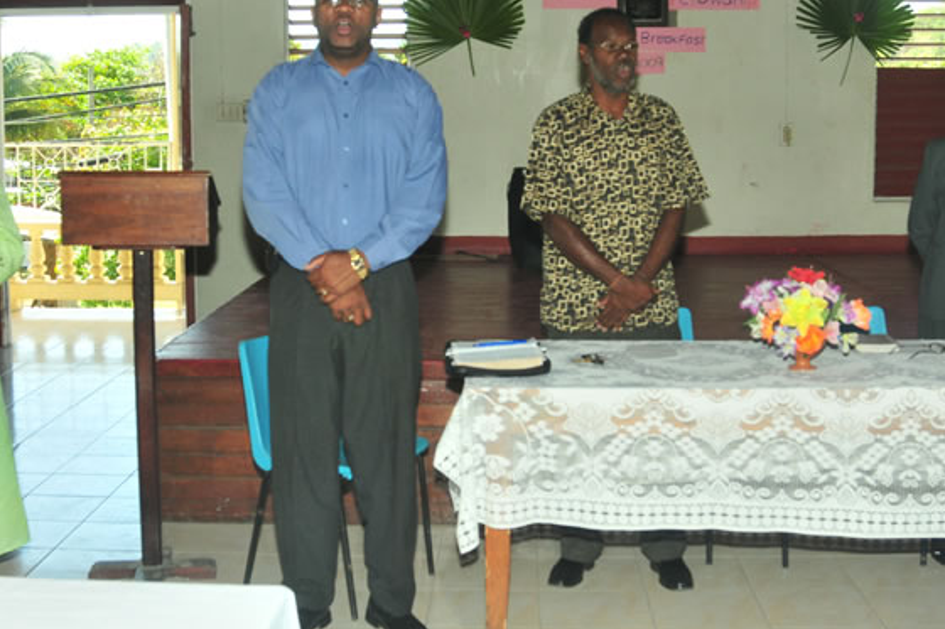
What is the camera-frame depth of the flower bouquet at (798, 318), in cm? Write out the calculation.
Edge pixels: (756, 282), (849, 351)
Actual size across the line of sight: about 30.3 cm
Size in the image = sqrt((849 - 756)^2 + (351 - 282)^2) = 116 px
Focal length: about 1150 px
Depth = focal length * actual size / size in the image = 1150 * 30.3 / 116 = 300.4 cm
